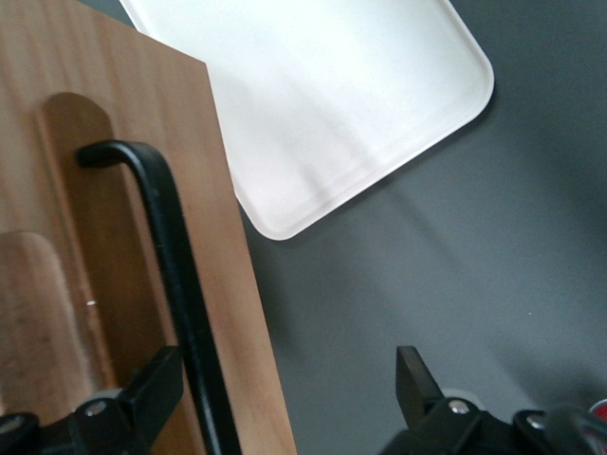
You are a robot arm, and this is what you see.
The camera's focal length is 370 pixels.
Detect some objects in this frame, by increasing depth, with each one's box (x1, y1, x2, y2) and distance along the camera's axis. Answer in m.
- wooden board with handle: [0, 0, 296, 455]; 0.169 m
- white plastic tray: [121, 0, 493, 240]; 0.362 m

